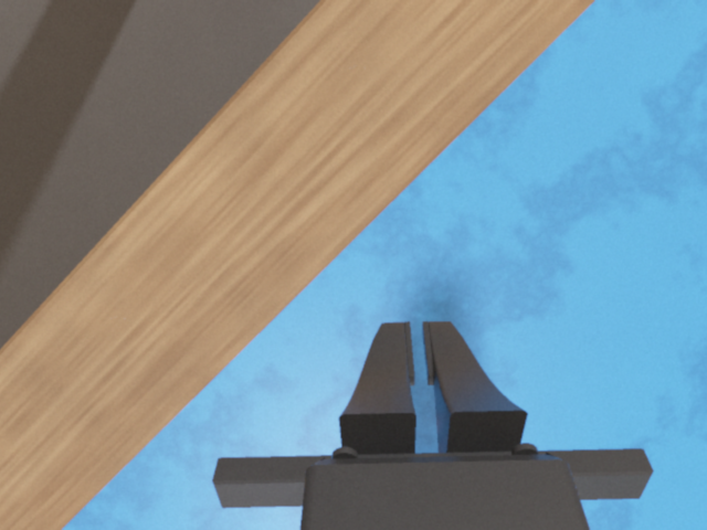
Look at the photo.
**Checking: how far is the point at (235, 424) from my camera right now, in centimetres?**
Roughly 28.8 centimetres

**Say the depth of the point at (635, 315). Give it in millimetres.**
Roughly 274 millimetres

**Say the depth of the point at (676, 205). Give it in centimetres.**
Roughly 25.8 centimetres

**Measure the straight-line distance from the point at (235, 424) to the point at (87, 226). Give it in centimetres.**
Roughly 77.6 centimetres

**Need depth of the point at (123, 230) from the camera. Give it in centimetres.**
Roughly 25.8 centimetres

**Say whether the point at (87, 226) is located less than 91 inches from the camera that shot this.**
Yep

